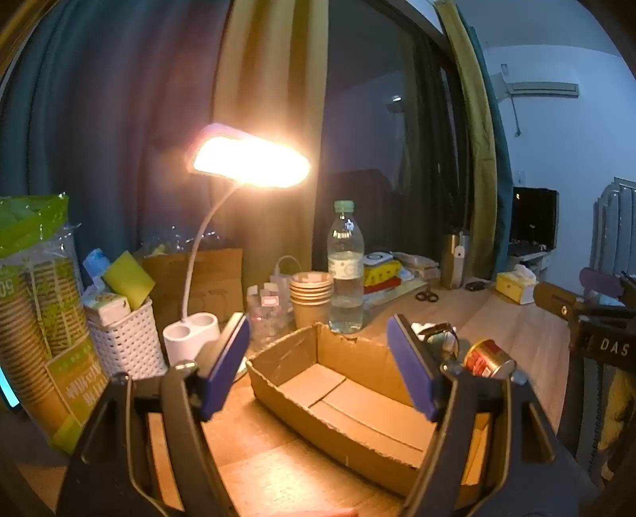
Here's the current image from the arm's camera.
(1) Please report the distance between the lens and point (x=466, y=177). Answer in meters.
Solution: From the lens, point (x=466, y=177) is about 1.067m away.
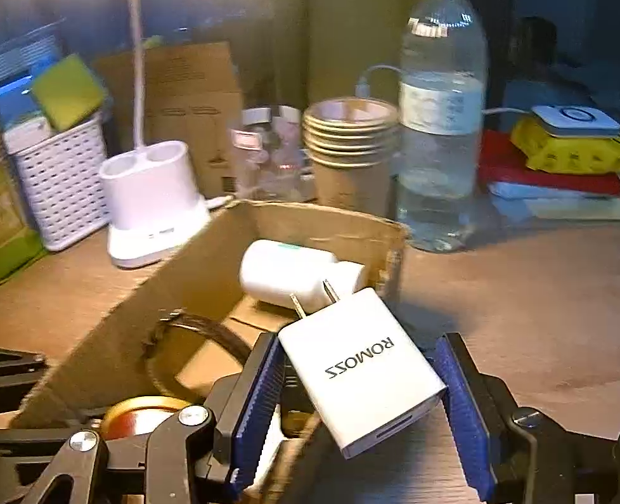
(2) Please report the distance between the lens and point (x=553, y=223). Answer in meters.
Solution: From the lens, point (x=553, y=223) is about 0.334m away.
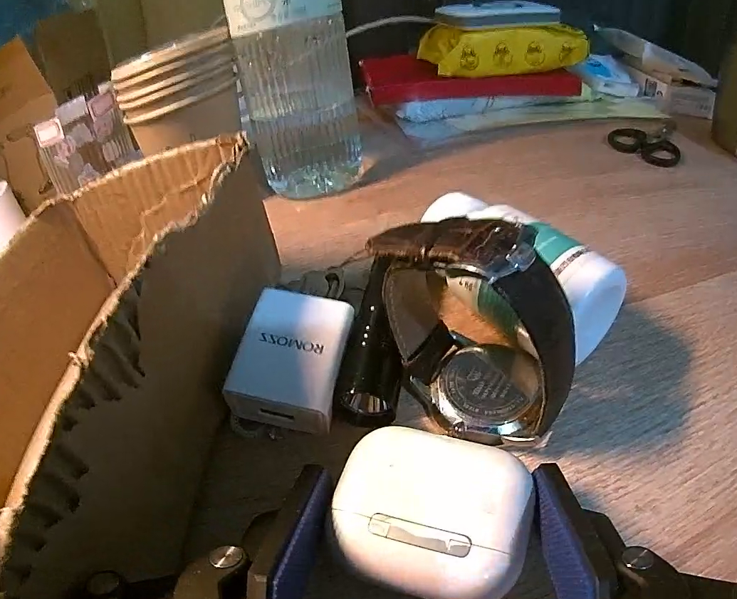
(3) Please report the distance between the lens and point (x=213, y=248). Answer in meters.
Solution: From the lens, point (x=213, y=248) is about 0.134m away.
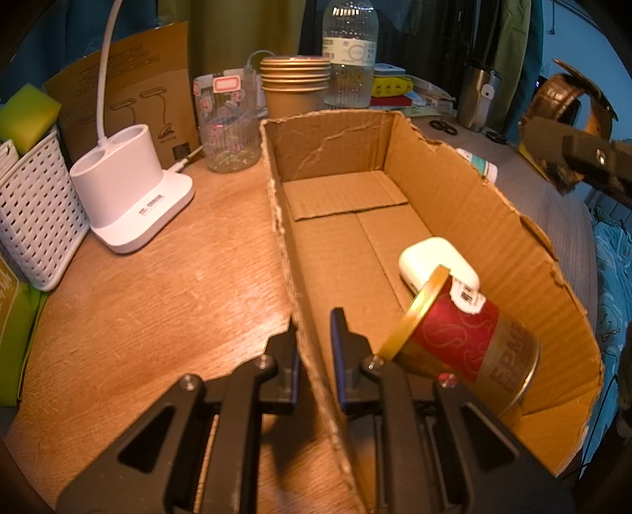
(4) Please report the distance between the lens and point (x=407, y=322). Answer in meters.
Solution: From the lens, point (x=407, y=322) is about 0.080m away.
